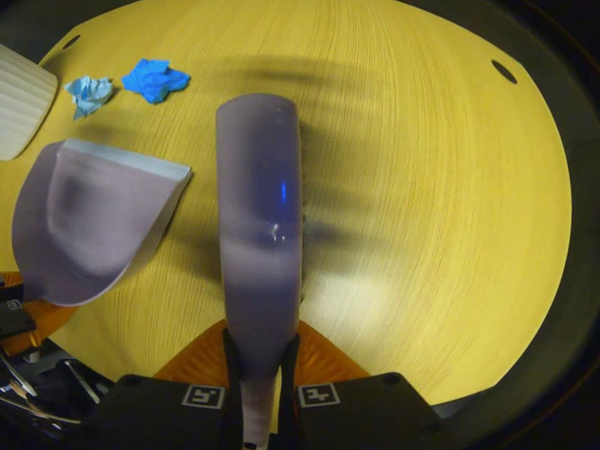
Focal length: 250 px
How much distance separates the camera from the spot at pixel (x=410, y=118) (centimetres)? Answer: About 19.0 centimetres.
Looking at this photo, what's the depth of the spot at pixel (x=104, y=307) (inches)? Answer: About 7.2 inches.
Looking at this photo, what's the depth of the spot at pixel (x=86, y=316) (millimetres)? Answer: About 182 millimetres.
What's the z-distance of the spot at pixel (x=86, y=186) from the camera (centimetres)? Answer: About 18.0 centimetres.
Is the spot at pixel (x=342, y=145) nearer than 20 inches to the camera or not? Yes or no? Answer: Yes.
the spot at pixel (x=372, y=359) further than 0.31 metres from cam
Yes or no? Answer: No.
